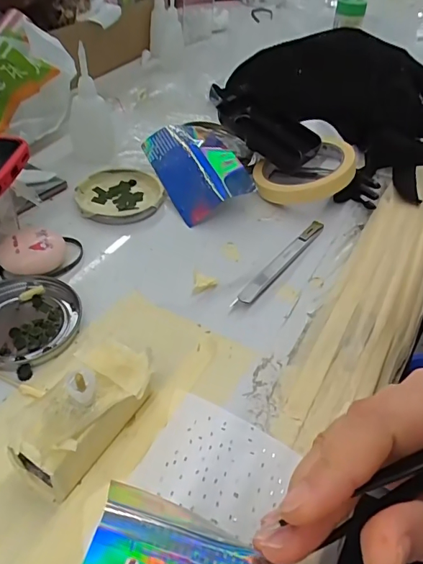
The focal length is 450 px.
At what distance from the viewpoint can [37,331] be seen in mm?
308

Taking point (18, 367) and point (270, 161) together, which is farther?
point (270, 161)

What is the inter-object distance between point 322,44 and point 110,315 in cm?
41.6

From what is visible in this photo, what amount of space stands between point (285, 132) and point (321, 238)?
0.134 meters

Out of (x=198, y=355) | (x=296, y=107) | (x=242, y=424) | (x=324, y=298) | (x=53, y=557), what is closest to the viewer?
(x=53, y=557)

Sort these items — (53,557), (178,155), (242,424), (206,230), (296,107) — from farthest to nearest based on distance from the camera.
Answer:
(296,107)
(178,155)
(206,230)
(242,424)
(53,557)

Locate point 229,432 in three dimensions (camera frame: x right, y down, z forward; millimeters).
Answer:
(10, 88, 264)

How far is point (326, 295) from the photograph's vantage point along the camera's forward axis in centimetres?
35.1

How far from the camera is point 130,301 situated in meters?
0.339

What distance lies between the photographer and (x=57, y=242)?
35.5 cm

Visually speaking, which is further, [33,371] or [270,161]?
[270,161]

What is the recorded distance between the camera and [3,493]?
0.234 metres

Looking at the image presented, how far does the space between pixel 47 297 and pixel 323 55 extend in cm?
42.0

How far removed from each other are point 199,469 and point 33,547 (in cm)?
8.8

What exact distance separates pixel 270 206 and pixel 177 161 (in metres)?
0.101

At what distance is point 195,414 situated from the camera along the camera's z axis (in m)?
0.271

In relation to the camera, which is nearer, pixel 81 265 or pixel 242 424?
pixel 242 424

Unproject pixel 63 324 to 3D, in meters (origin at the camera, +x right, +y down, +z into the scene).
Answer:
(-0.103, 0.029, 0.316)

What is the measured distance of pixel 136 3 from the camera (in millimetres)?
678

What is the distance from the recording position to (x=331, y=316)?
33.0cm

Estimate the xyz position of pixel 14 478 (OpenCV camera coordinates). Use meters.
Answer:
(-0.104, 0.104, 0.239)

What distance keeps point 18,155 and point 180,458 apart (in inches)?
9.22

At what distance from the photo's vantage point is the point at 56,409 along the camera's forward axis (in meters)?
0.233
